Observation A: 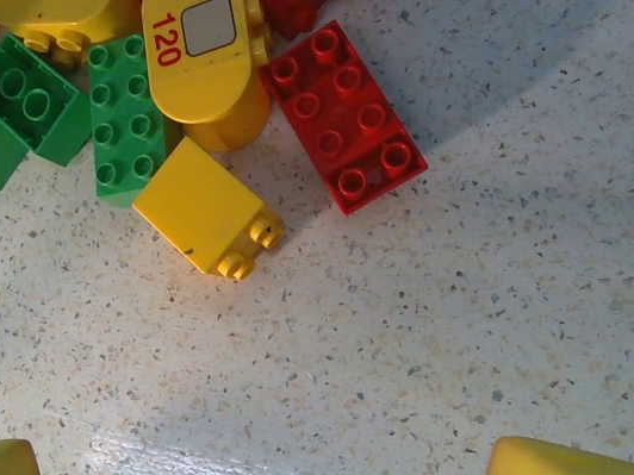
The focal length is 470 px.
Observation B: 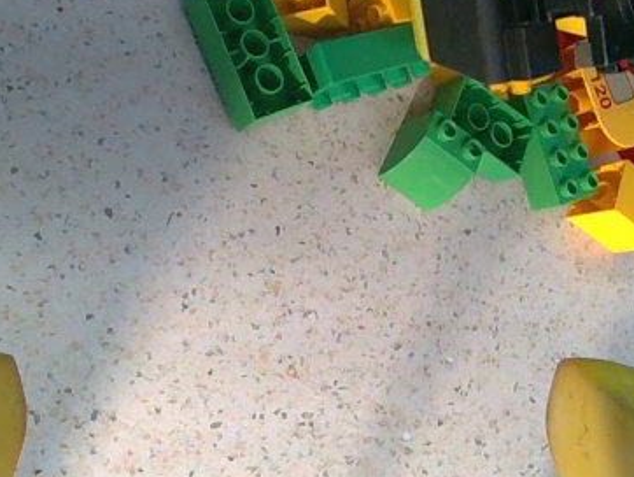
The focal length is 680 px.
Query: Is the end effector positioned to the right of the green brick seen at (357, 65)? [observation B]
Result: No.
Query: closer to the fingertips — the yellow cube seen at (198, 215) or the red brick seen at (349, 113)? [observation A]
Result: The yellow cube.
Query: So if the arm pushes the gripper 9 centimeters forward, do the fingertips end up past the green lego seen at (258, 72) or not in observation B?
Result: No.
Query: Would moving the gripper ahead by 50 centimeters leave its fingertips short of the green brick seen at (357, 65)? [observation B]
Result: No.
